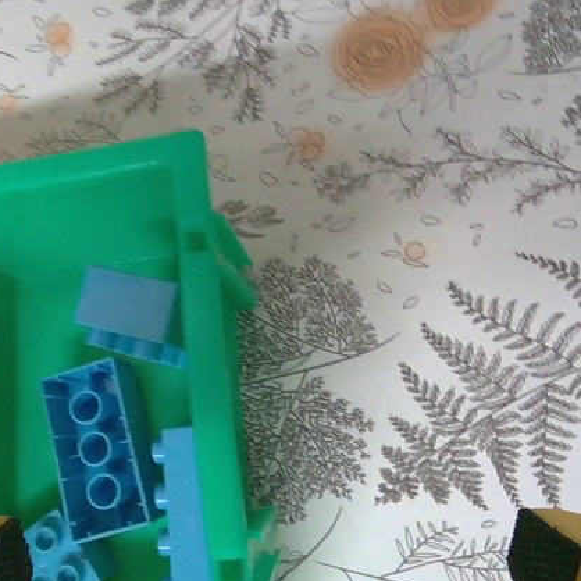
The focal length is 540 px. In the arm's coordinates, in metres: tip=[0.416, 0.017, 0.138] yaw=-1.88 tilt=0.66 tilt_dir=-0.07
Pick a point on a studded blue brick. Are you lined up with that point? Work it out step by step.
Studded blue brick: pixel (67, 566)
Spot straight below the gripper: (321, 485)
Error right in the image ≈ -0.091 m
Error up in the image ≈ -0.027 m
Image right, in the arm's axes = (cos(yaw), sin(yaw)) = (cos(-1.88), sin(-1.88)) = (-0.304, -0.953)
Image up, in the arm's axes = (-sin(yaw), cos(yaw)) = (0.953, -0.304)
Move = error right * image right + error up * image up = -0.091 * (-0.304, -0.953) + (-0.027) * (0.953, -0.304) = (0.002, 0.095) m
Goal = tip + move = (0.416, 0.017) + (0.002, 0.095) = (0.418, 0.112) m
Length of the move = sqrt(0.002^2 + 0.095^2) = 0.095 m
Lined up (within 0.02 m)? 0.095 >= 0.02, so no
